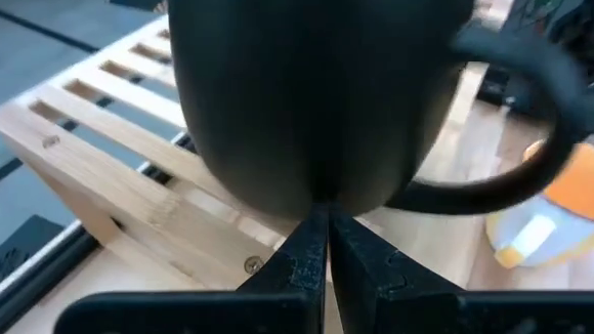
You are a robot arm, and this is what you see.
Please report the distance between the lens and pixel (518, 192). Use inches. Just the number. 4.8
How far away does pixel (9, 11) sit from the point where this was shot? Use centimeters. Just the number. 256.1
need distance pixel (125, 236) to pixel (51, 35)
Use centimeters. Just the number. 273.7
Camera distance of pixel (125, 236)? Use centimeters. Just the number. 33.6
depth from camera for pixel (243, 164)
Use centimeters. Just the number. 12.1
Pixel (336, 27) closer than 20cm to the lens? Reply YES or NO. YES
